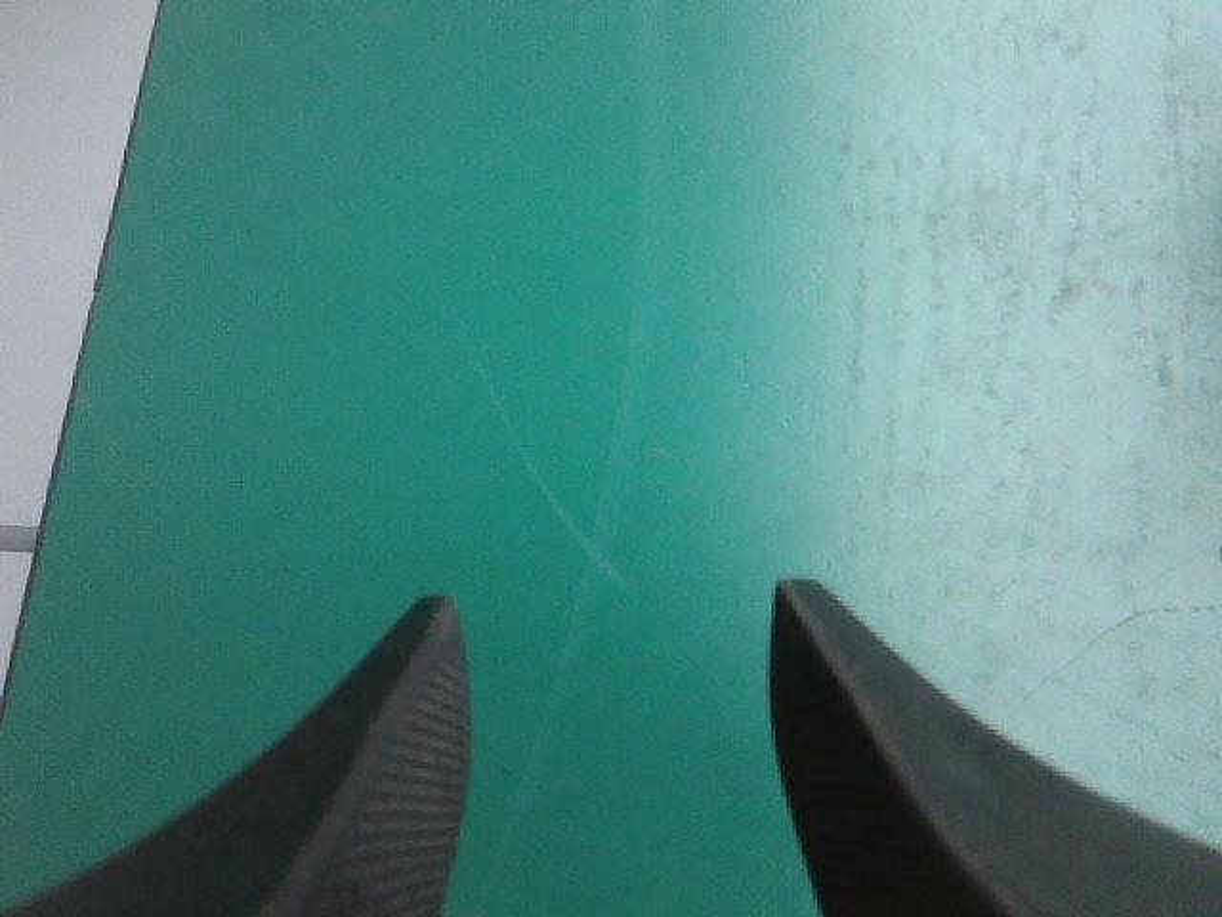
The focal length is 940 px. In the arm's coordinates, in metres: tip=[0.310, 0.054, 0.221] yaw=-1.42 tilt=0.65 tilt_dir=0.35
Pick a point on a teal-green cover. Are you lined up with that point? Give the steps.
Teal-green cover: pixel (1012, 287)
Going straight down, the gripper lands at: (691, 664)
Gap right in the picture: about 0.098 m
Gap up in the picture: about 0.103 m
Picture right, in the arm's axes = (cos(yaw), sin(yaw)) = (cos(-1.42), sin(-1.42)) = (0.150, -0.989)
Picture up, in the arm's axes = (-sin(yaw), cos(yaw)) = (0.989, 0.150)
Move = gap right * picture right + gap up * picture up = 0.098 * (0.150, -0.989) + 0.103 * (0.989, 0.150) = (0.117, -0.081) m
New position = tip + move = (0.310, 0.054) + (0.117, -0.081) = (0.427, -0.027) m
Distance to move = sqrt(0.117^2 + (-0.081)^2) = 0.142 m
Lined up (within 0.02 m)? 0.142 >= 0.02, so no
